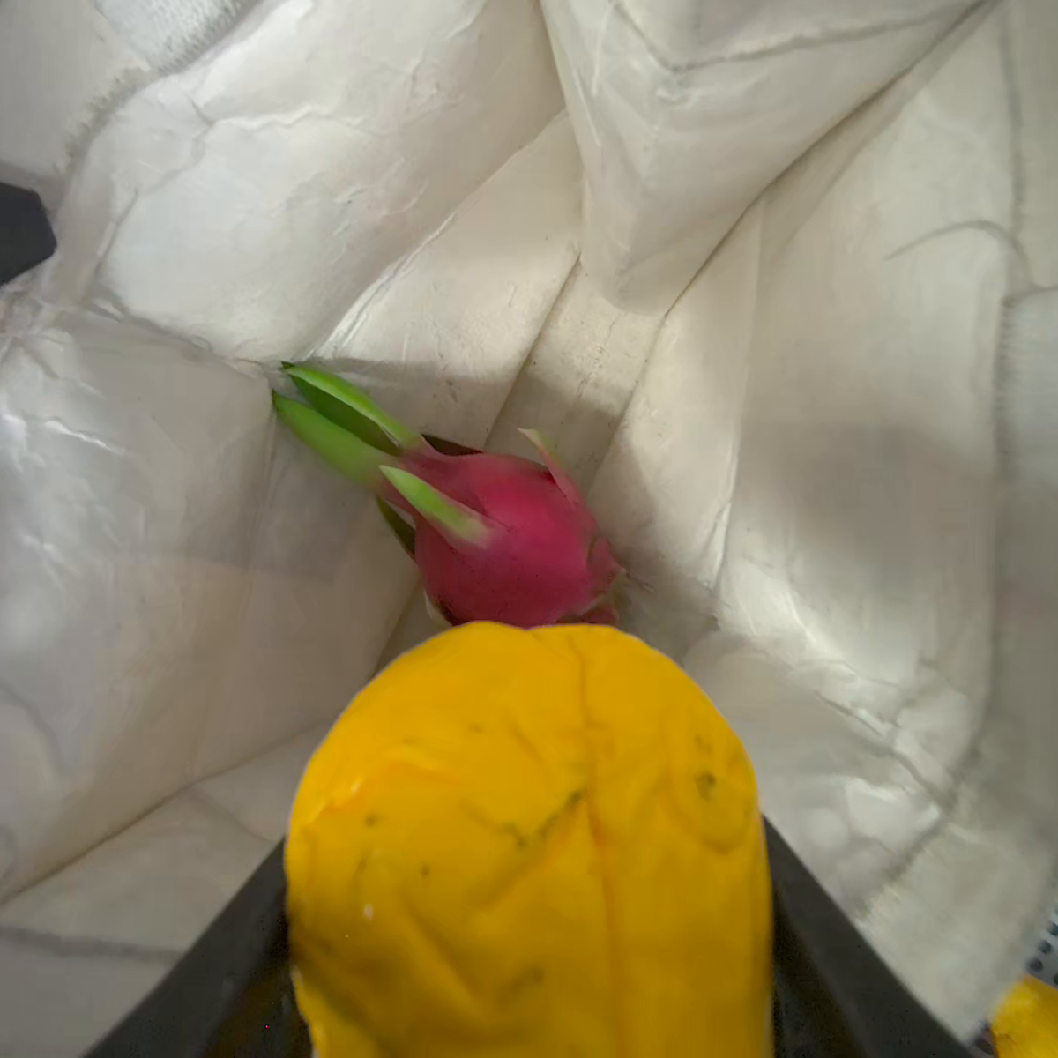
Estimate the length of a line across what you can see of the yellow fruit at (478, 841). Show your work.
Physical span: about 5.7 cm
Opposite edges: (287, 841), (763, 841)
Span in pixels = 763 - 287 = 476 px
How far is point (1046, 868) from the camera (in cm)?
13.0
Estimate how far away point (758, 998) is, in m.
0.068
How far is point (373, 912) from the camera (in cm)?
6.2
